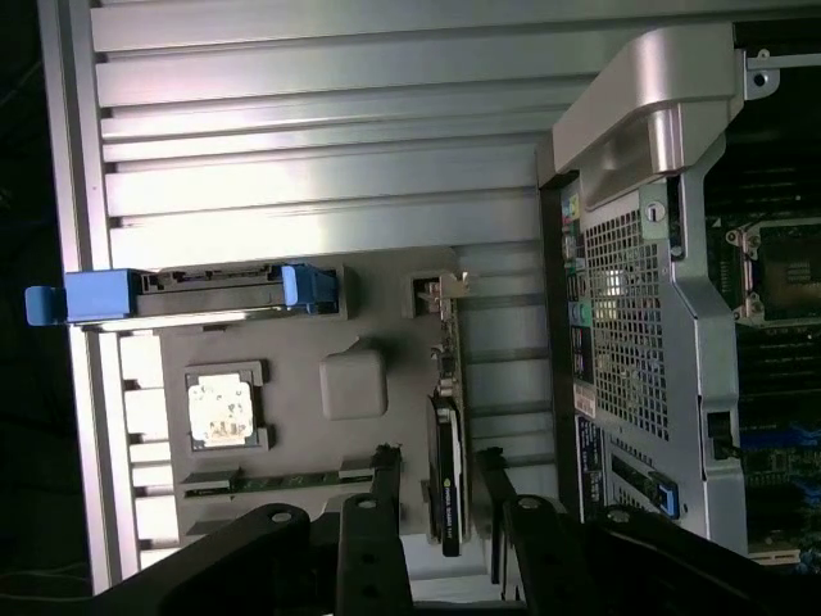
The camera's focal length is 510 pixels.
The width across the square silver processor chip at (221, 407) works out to 1.8 inches.
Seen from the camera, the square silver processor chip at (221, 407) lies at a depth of 13.7 inches.
